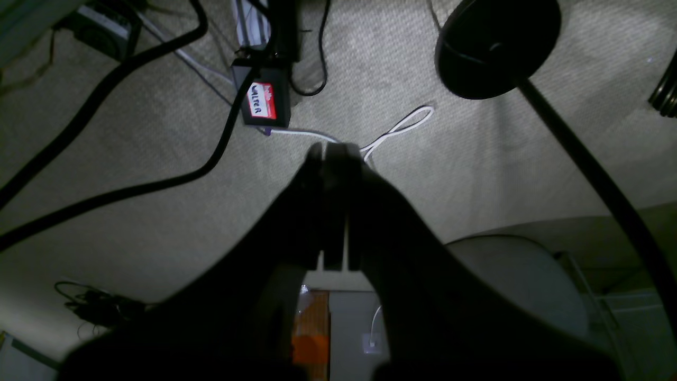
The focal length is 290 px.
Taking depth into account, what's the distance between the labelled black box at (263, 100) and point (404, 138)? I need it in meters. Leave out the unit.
0.357
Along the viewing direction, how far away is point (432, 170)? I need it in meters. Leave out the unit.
0.820
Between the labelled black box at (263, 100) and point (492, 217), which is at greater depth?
point (492, 217)
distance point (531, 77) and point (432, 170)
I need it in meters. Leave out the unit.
0.313
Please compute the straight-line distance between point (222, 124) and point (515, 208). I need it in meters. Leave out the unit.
0.938
